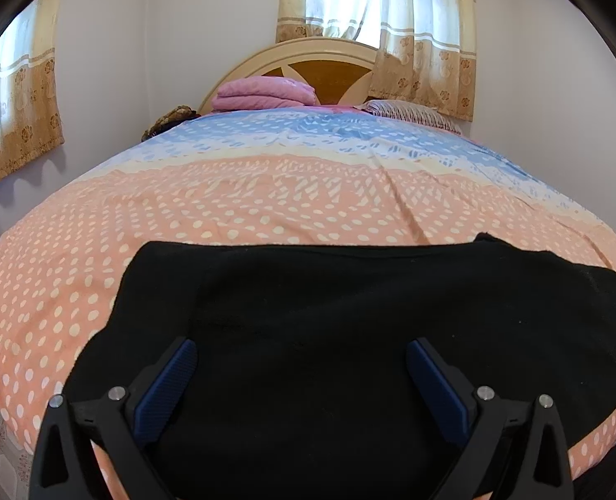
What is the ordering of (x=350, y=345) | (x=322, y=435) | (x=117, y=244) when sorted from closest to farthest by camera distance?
(x=322, y=435), (x=350, y=345), (x=117, y=244)

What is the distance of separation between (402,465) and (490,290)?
0.112 m

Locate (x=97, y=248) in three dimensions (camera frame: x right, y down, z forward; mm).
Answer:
(-194, -5, 175)

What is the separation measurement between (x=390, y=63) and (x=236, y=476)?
1.963 metres

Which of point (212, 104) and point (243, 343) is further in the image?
point (212, 104)

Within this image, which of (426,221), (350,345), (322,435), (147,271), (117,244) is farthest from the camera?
(426,221)

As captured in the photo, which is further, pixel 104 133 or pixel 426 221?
pixel 104 133

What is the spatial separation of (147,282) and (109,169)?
0.489 metres

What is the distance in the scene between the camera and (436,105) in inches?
57.93

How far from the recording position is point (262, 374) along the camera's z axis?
9.0 cm

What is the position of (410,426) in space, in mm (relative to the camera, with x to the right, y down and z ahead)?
(39, 65, 72)

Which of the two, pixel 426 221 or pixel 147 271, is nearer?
pixel 147 271

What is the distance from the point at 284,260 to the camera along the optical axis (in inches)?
5.15

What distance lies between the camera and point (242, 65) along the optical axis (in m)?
1.414

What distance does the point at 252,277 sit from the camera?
0.407ft

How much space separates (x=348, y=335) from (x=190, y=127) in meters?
0.977

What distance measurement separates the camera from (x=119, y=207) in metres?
0.246

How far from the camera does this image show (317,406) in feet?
0.270

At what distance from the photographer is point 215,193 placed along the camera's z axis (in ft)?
0.882

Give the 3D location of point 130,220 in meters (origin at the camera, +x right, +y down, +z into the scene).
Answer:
(-0.185, -0.034, 0.216)

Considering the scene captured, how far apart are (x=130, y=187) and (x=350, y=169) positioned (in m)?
0.326

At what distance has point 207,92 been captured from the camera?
1542 mm
